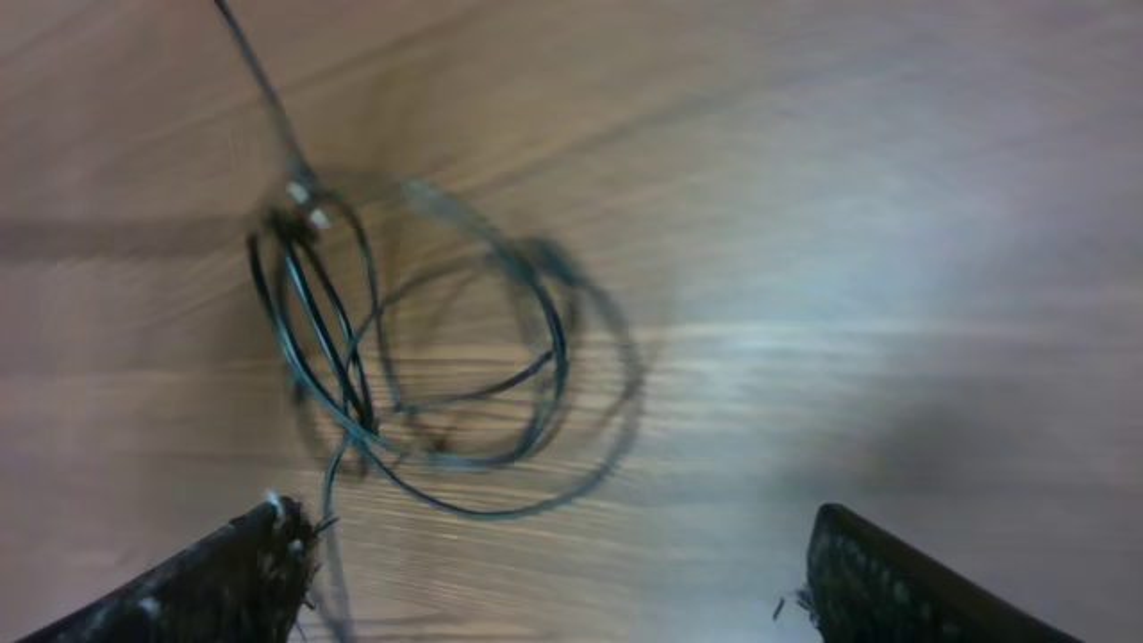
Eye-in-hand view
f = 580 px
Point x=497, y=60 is 0.0 cm above the tabletop.
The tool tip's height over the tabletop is 20.5 cm.
